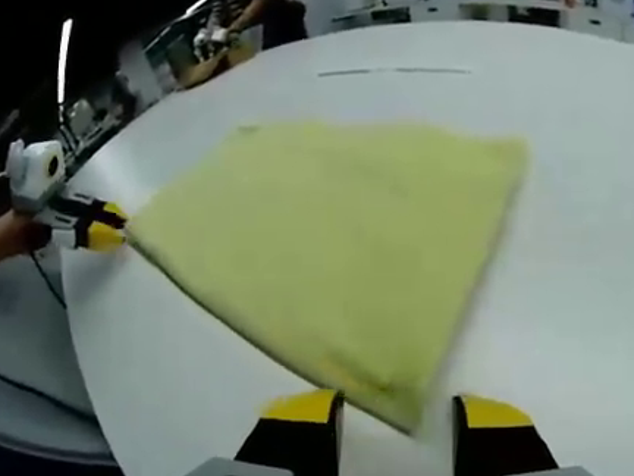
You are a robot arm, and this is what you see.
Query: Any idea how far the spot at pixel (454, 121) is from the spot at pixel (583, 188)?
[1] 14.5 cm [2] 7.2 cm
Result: 1
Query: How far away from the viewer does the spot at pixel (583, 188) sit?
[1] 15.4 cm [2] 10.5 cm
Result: 1
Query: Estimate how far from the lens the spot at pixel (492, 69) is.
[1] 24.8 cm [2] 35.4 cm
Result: 2
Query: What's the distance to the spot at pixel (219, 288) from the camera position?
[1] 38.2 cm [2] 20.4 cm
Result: 2
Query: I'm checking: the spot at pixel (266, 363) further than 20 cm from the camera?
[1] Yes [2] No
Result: 2
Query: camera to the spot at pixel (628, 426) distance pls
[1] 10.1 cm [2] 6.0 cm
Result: 2
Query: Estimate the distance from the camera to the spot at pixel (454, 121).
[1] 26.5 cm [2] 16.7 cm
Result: 1
